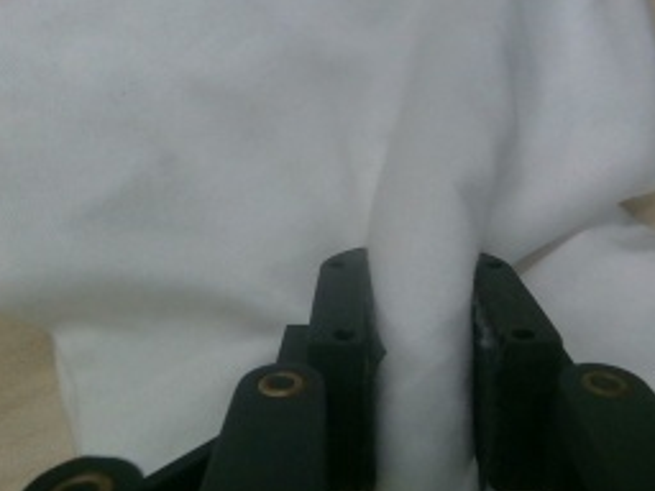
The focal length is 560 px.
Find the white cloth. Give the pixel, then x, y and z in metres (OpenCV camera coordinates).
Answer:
(200, 172), at (-0.023, -0.013, 0.102)

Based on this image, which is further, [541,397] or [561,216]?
[561,216]

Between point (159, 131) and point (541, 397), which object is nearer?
point (541, 397)

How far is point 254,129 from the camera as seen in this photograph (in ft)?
0.360

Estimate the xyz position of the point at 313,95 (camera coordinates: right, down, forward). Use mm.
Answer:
(-3, -31, 116)

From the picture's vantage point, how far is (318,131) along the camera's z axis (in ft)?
0.374

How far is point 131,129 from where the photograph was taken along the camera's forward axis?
0.332ft

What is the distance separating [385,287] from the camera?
92 millimetres

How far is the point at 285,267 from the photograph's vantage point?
0.100 m

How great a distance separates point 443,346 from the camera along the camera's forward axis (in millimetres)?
85

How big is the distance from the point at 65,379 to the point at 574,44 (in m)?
0.125

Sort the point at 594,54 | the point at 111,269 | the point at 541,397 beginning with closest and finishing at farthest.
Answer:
the point at 541,397 < the point at 111,269 < the point at 594,54

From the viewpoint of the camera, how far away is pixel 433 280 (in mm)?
89

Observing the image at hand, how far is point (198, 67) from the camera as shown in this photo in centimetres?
10.9

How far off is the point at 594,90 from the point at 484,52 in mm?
25

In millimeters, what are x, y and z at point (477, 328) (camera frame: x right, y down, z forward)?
(23, 13, 85)

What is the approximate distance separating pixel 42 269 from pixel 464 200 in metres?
0.070
